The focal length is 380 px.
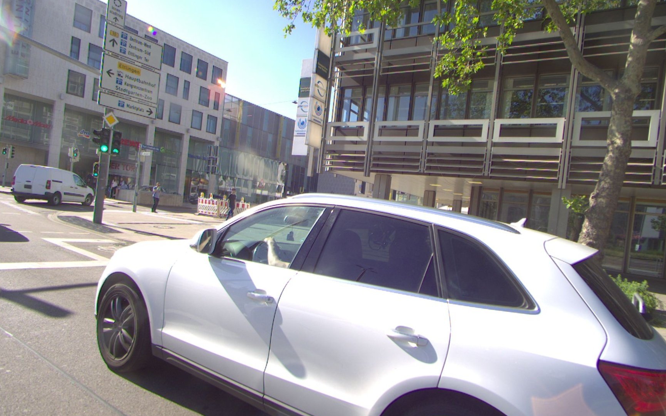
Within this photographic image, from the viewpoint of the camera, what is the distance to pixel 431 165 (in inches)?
599

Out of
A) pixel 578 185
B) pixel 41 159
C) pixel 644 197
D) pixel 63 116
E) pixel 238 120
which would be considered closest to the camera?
pixel 578 185

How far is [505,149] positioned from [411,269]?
40.8 feet

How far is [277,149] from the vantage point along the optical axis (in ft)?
240

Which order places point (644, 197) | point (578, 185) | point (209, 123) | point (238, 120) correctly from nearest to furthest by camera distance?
point (578, 185), point (644, 197), point (209, 123), point (238, 120)

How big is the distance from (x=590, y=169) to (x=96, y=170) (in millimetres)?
58064

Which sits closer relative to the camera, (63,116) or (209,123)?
(63,116)

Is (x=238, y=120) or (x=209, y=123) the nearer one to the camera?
(x=209, y=123)

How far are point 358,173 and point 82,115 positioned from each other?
4303 cm

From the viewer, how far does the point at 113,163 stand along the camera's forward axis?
52.7m

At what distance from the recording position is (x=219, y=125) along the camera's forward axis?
58.7 meters

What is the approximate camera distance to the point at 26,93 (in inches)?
1561

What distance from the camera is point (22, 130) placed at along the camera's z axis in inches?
1665

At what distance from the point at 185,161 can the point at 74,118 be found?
13.5 meters

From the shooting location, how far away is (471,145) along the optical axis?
1552 centimetres

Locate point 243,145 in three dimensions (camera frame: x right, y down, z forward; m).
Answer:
(-15.56, -10.55, 67.14)

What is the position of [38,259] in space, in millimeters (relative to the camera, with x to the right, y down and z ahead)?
(-5372, 915, 7058)

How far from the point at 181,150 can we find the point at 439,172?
155 feet

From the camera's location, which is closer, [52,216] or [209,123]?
[52,216]

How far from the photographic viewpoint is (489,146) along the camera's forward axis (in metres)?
14.2

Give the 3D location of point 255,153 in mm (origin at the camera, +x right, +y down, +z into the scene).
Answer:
(-14006, -9458, 69083)

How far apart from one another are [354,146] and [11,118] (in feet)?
131

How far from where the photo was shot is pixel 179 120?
53356 mm
